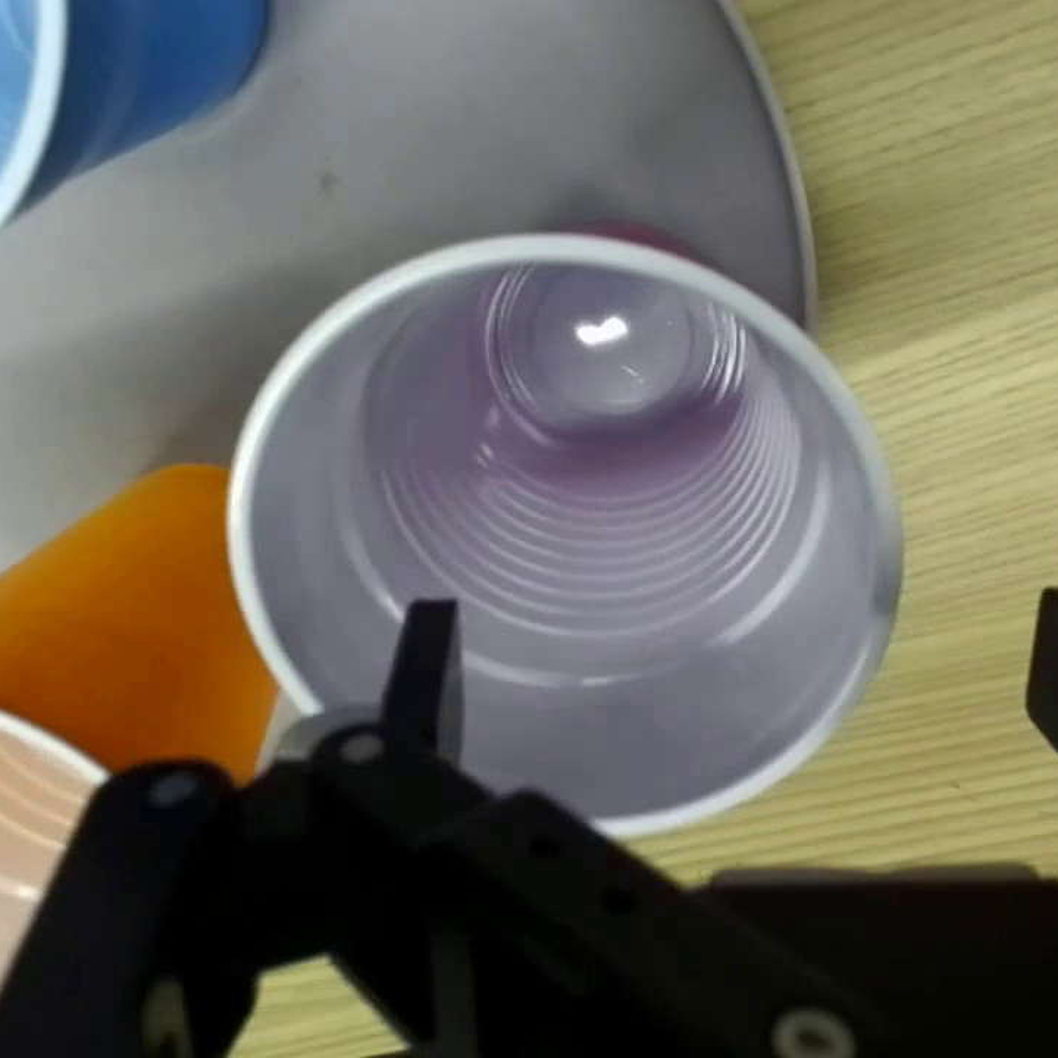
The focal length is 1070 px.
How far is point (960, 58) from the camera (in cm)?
22.5
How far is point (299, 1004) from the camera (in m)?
0.374
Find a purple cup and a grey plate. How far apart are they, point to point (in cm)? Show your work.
Purple cup: pixel (566, 531), depth ≈ 23.7 cm
Grey plate: pixel (419, 134), depth ≈ 24.0 cm
Gap across the image ≈ 9.5 cm
Depth gap = 24.0 − 23.7 = 0.3 cm
Total distance = √(gap across the image² + depth gap²) = √(9.5² + 0.3²) = 9.5 cm
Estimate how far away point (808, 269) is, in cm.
23.3
